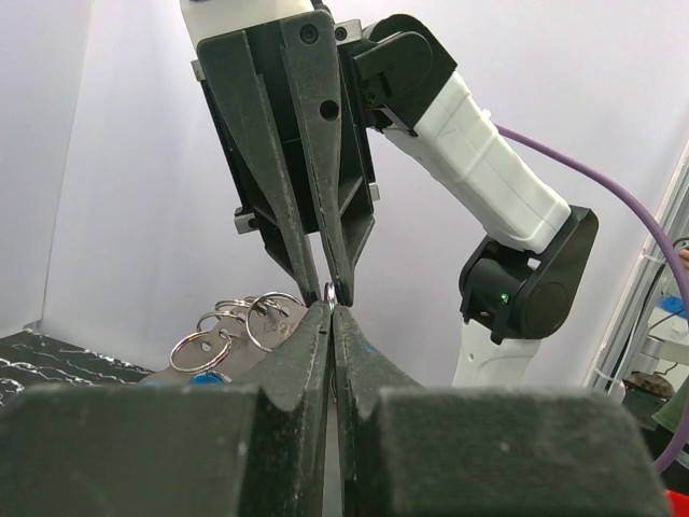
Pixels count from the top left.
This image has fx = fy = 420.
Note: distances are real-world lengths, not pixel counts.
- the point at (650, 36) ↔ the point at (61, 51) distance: 95.2 cm
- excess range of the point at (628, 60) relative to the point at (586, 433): 61.9 cm
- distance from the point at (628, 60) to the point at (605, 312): 40.9 cm
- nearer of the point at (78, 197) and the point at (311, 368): The point at (311, 368)
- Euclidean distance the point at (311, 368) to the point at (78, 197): 87.0 cm
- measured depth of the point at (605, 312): 72.4 cm
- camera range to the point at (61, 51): 70.7 cm
